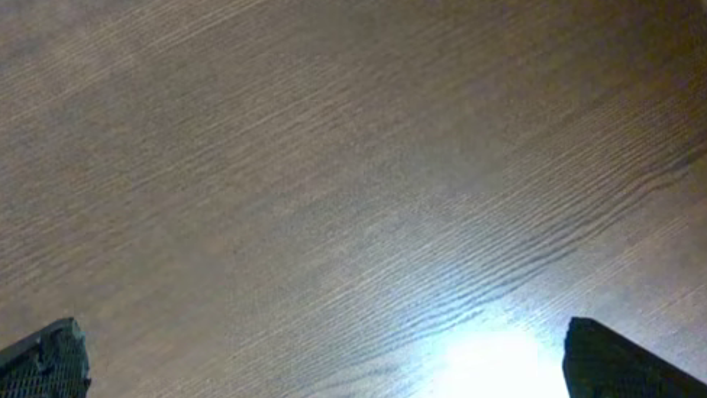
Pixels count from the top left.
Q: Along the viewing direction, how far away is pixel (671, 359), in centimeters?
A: 38.8
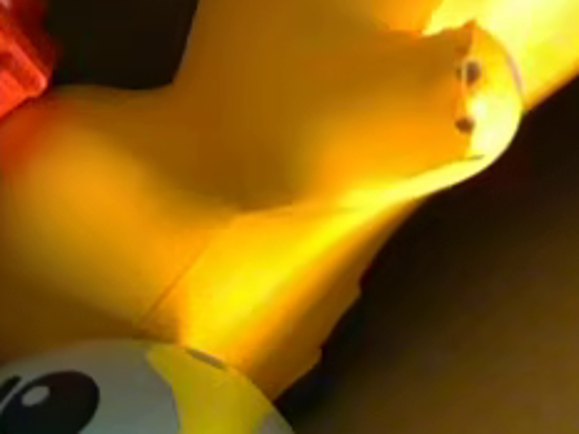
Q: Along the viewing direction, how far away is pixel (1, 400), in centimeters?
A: 9.7
